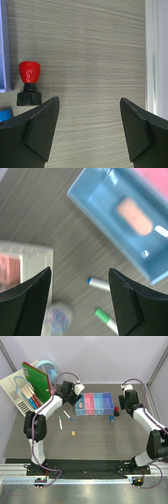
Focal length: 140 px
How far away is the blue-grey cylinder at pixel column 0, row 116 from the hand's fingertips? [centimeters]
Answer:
~16.4 cm.
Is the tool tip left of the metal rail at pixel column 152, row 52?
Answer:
Yes.
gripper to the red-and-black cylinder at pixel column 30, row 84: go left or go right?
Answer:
Left.
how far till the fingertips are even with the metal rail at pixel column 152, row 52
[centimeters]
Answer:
~23.3 cm.
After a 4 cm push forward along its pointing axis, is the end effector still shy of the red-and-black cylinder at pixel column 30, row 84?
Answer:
Yes.
